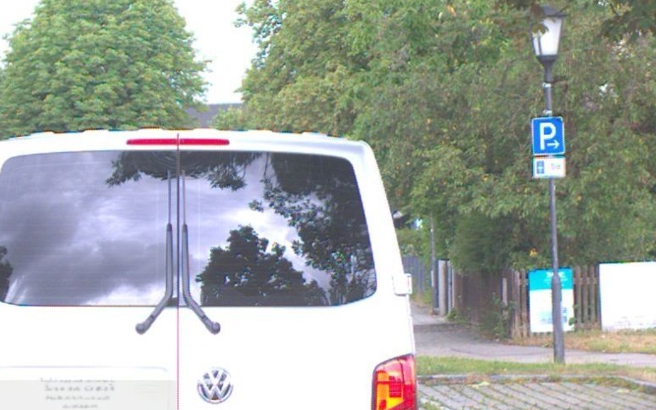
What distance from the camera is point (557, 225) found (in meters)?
41.0

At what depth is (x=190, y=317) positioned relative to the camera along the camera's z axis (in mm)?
10297

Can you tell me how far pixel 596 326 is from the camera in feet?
134

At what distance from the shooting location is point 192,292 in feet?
34.1

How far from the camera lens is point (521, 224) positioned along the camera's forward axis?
44.2 metres

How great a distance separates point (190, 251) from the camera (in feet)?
33.6

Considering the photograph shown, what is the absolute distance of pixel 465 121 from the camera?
42758mm

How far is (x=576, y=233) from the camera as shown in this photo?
133ft

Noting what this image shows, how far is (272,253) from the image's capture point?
33.8 ft
